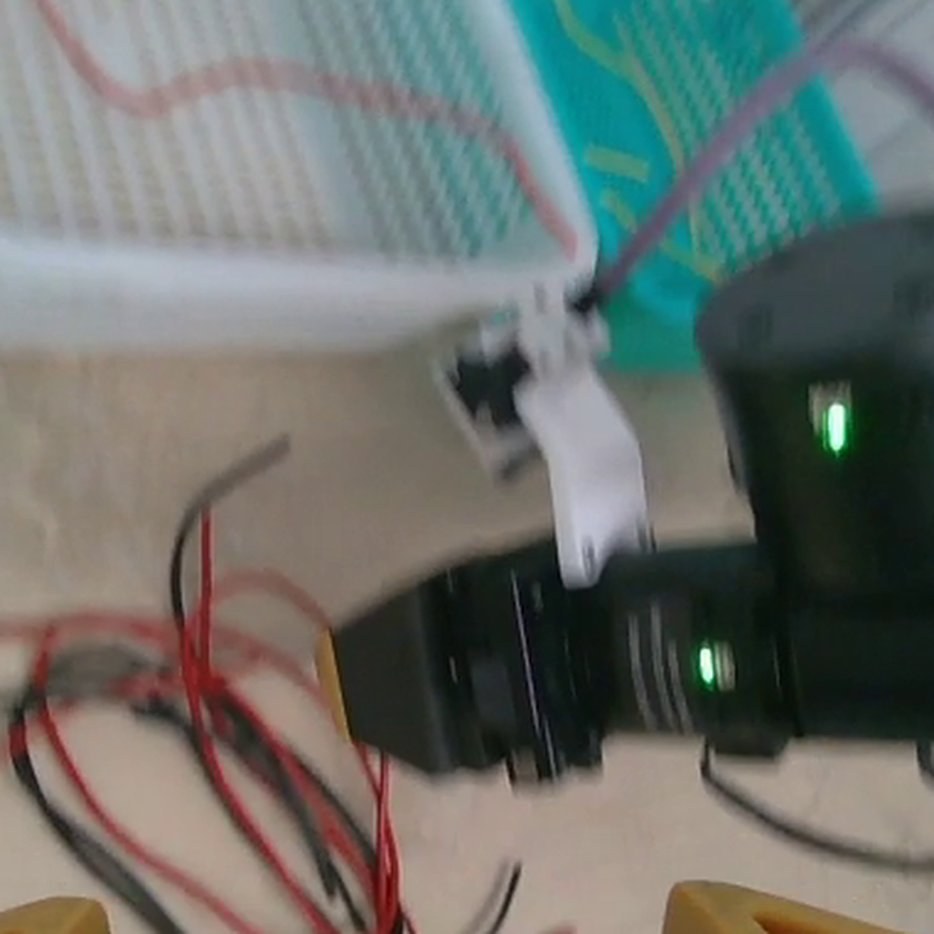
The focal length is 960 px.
### Is the white basket at column 269, row 219 to the right or left of the gripper in the image?
left

### Along the gripper's pointing axis, does a displacement of 60 centimetres bring the fingertips beyond the plane level with the white basket at column 269, row 219? Yes or no?
yes

